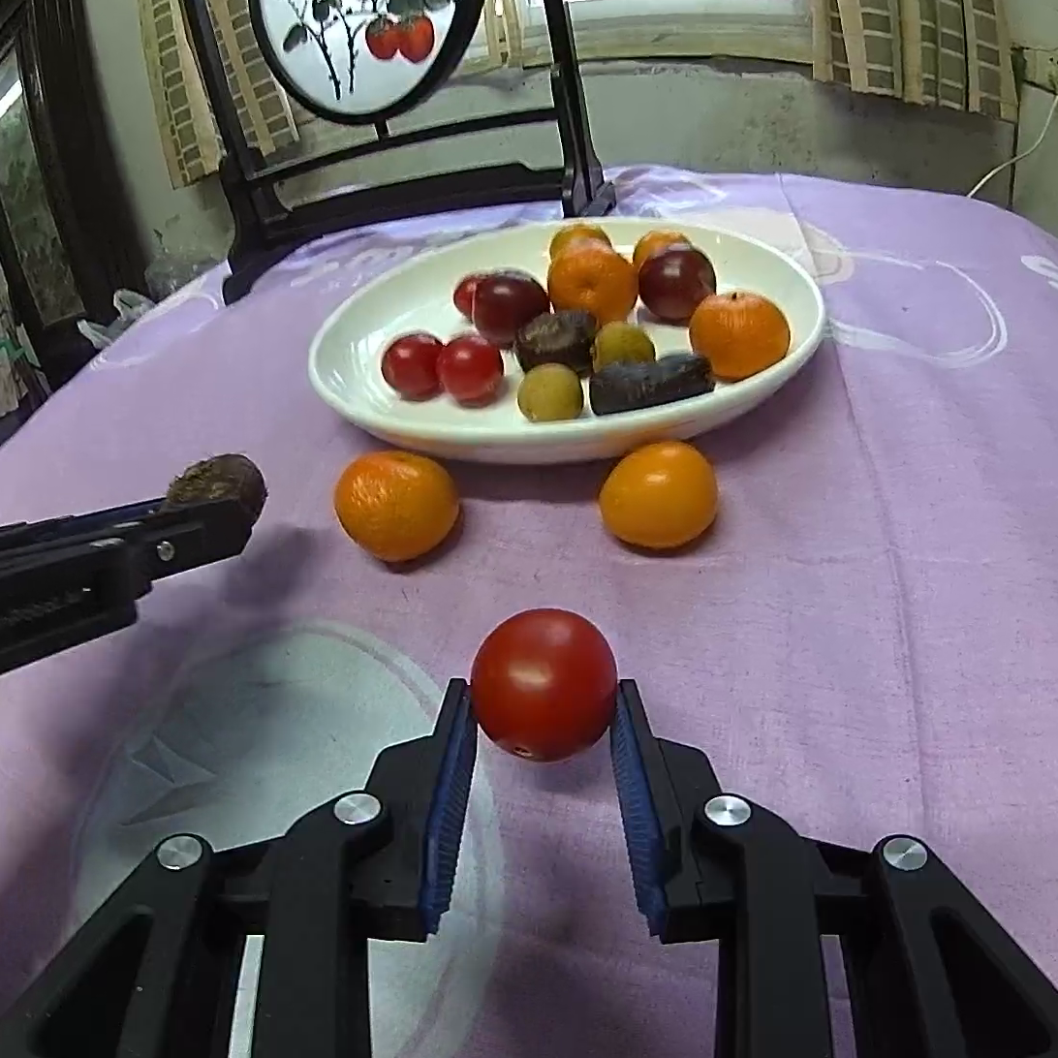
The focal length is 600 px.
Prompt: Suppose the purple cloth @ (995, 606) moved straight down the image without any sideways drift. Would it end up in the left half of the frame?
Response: no

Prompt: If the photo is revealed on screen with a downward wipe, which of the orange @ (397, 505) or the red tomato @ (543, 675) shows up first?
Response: the orange

